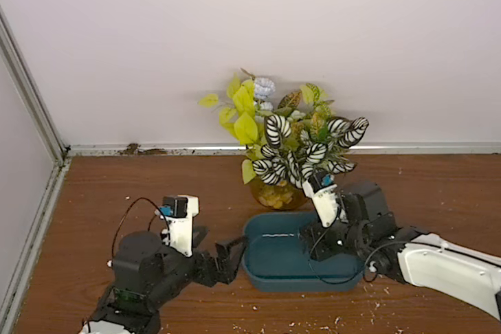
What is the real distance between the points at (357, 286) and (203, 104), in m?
0.485
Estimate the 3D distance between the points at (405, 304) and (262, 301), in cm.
28.1
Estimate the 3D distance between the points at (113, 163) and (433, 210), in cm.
78.8
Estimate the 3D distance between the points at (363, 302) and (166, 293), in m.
0.419
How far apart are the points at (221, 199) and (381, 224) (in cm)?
48.6
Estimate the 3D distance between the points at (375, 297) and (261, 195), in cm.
33.4
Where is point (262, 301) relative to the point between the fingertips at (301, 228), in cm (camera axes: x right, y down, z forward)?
-7.5, 14.4, 2.3
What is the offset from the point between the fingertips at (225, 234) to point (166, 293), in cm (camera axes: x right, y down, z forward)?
-7.7, 7.7, -12.5
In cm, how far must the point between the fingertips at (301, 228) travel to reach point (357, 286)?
17.5
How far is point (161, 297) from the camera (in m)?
0.726
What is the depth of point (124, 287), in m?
0.673
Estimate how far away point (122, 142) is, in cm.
129.3
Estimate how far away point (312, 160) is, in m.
0.914
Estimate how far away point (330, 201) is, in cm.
85.2
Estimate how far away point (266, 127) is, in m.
0.884
